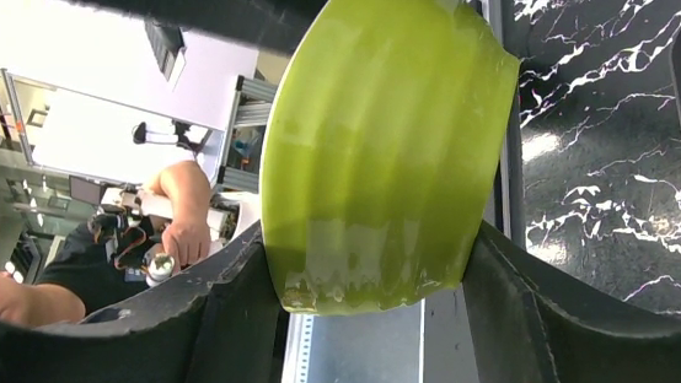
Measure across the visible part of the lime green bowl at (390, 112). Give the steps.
Real span ≈ 5.2 cm
Edge pixels: (271, 117), (494, 170)
Apparent span = √((494 − 271)² + (170 − 117)²) = 229 px
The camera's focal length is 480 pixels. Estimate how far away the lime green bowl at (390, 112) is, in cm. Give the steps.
Distance from the camera = focal length × real span / apparent span = 480 × 5.2 / 229 = 10.9 cm
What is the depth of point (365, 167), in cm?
10.2
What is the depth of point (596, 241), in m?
0.392
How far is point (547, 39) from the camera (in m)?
0.501
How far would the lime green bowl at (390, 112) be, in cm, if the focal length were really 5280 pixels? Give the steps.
Distance from the camera = focal length × real span / apparent span = 5280 × 5.2 / 229 = 119.9 cm
